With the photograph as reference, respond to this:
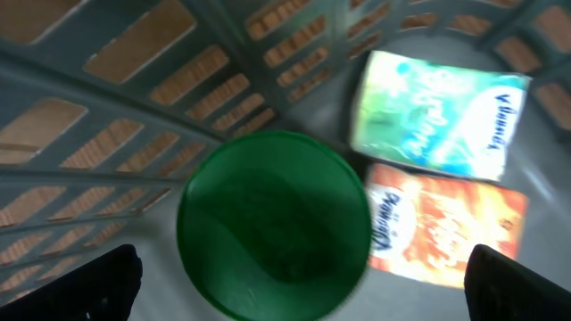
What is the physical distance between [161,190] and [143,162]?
4.3 cm

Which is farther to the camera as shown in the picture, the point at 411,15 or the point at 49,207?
the point at 411,15

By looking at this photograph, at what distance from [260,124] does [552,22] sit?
0.135 metres

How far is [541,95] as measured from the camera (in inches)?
5.59

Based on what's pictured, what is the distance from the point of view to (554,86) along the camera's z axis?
0.134 meters

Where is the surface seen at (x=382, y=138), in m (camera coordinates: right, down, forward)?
(0.049, -0.012, 0.148)

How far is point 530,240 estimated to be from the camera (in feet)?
0.525

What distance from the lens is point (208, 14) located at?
72 millimetres

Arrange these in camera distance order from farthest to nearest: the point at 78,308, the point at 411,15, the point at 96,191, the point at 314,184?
1. the point at 411,15
2. the point at 96,191
3. the point at 314,184
4. the point at 78,308

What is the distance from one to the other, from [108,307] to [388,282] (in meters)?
0.147

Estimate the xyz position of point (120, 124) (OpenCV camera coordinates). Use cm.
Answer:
(-5.1, -1.1, 8.9)

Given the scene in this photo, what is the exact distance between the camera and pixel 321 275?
3.54 inches

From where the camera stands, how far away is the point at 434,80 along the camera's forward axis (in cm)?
14.0

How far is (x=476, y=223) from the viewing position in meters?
0.142

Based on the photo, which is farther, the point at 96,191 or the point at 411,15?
the point at 411,15

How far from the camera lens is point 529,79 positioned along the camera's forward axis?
14.2 centimetres

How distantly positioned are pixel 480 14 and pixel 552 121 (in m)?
0.067

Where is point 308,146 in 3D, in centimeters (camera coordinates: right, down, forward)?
(0.7, -0.5, 9.1)

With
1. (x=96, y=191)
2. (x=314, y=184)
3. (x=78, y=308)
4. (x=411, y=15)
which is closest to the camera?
(x=78, y=308)

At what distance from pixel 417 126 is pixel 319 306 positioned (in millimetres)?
100

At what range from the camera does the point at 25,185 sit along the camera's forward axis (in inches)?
3.43

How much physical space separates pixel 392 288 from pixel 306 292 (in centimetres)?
10.3
